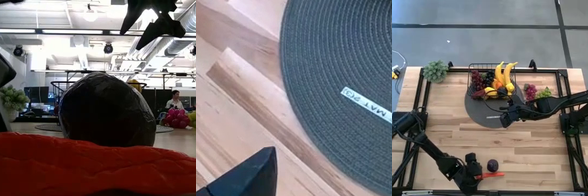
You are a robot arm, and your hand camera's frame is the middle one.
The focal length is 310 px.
[request] camera to the spot at (209,41) distance pls
I need it in meters. Just the number.
[reply] 0.413
[request] what's the real distance the spot at (391,23) to the spot at (269,17)
I need it in meters. Just the number.
[reply] 0.149
[request] Estimate, in the real 3D scene, the distance from the spot at (385,144) to the spot at (316,91). I need it in meters. Just the number.
[reply] 0.093
[request] Calculate the distance from the spot at (345,150) to the spot at (260,183). I need it in meters. Just the number.
[reply] 0.224
[request] What's the camera-distance offset of the spot at (316,91) beyond the spot at (260,183) (meters)? Just the number.
[reply] 0.246
[request] The spot at (391,23): more than 0.2 m from the lens or not? Return a boolean.
[reply] true
[request] How far into the scene is the spot at (345,150), counting from the camera (meters)? Just the number.
[reply] 0.299
